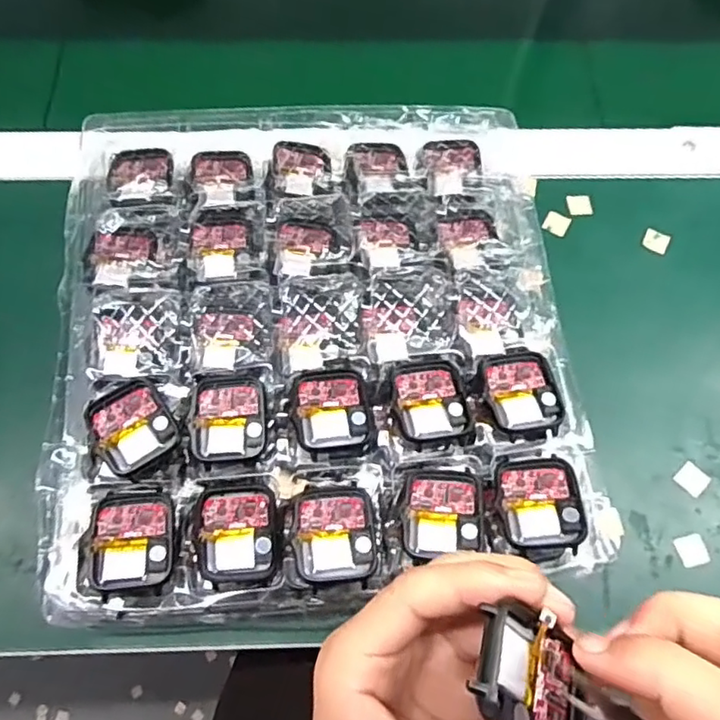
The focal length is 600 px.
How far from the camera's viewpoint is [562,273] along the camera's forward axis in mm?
402

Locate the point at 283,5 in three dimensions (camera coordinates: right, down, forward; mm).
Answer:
(-139, -636, 1083)

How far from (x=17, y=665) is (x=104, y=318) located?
0.854m

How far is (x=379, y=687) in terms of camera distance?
0.205 meters

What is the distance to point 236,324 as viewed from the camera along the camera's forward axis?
0.326 meters

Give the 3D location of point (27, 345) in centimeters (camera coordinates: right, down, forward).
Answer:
(-22.7, -1.0, 40.1)

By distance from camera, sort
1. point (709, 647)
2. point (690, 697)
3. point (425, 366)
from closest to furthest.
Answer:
point (690, 697)
point (709, 647)
point (425, 366)

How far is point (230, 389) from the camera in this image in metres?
0.304

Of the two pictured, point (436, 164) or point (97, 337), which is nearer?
point (97, 337)

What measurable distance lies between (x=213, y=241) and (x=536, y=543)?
0.783 ft

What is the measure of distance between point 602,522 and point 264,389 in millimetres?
204

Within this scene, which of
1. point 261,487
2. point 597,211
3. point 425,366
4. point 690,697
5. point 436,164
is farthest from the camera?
point 597,211

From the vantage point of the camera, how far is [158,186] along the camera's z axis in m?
0.360

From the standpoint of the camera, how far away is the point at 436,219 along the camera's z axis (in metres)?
0.356

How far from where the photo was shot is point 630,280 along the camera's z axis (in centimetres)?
40.3

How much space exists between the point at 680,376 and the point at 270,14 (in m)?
1.012

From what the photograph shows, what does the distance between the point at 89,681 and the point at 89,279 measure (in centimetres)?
85.3

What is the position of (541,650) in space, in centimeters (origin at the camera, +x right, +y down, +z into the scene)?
(5.6, 9.1, 18.6)

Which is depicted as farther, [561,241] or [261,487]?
[561,241]

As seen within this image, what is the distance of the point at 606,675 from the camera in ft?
0.546

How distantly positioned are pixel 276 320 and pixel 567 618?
20.3 cm

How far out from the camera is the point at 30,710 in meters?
0.892

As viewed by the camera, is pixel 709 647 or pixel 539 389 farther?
pixel 539 389
